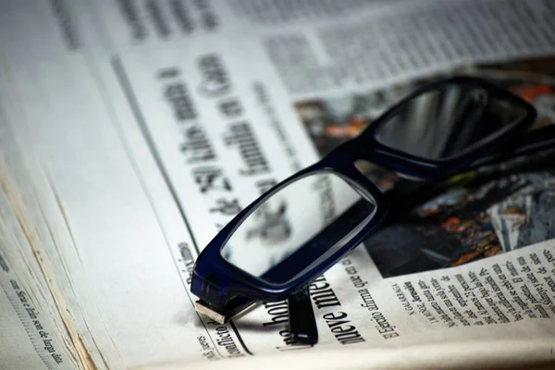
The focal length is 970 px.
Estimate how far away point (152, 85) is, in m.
0.356
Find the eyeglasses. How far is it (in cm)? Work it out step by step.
Position in the image: (349, 196)
Opposite edges: (196, 304), (507, 91)
Apparent span = sqrt((507 - 196)^2 + (304 - 91)^2) = 377 px
Physical span: about 11.8 cm
Distance = focal length * physical span / apparent span = 970 * 11.8 / 377 = 30.4 cm
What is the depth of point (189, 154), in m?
0.328
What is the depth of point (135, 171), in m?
0.318
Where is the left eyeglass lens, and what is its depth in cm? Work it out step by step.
Position in the image: (299, 228)
Opposite edges: (230, 263), (365, 194)
Apparent span = sqrt((365 - 230)^2 + (263 - 194)^2) = 152 px
Physical span: about 4.7 cm
Distance = focal length * physical span / apparent span = 970 * 4.7 / 152 = 30.0 cm
